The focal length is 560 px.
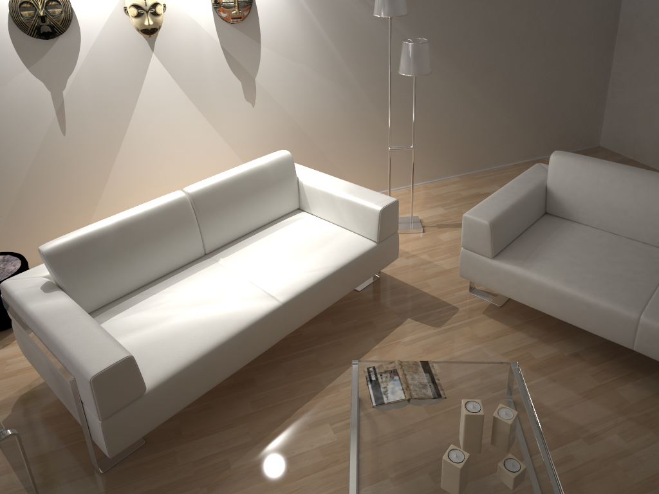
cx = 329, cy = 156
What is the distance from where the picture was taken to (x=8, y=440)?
2.40 metres

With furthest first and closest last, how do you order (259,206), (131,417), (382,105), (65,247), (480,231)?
(382,105)
(259,206)
(480,231)
(65,247)
(131,417)

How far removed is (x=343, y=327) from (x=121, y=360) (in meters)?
1.30

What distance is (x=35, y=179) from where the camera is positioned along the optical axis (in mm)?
3460

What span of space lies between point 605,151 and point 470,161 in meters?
1.37

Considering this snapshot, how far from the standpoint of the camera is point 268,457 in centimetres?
228

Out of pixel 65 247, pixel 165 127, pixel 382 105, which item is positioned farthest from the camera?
pixel 382 105

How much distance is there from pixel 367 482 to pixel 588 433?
1045 millimetres

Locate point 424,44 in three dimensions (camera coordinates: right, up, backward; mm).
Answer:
(572, 677, -3398)

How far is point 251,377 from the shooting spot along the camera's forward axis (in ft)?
8.81

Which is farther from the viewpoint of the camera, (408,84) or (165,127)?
(408,84)

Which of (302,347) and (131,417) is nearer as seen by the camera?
(131,417)

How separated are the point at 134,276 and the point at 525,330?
199cm

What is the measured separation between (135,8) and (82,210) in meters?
1.35

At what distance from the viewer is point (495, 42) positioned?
438 centimetres

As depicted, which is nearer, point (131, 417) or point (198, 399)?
point (131, 417)

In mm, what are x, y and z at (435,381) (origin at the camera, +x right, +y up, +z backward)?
(422, -895, -2247)

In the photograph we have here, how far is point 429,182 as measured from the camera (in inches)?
181

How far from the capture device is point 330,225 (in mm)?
3222

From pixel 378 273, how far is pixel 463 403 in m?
1.47

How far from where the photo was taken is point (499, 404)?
2.17m

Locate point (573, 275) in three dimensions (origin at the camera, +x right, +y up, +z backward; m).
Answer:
(1.16, -0.57, -2.69)

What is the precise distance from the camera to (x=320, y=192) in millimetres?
3274
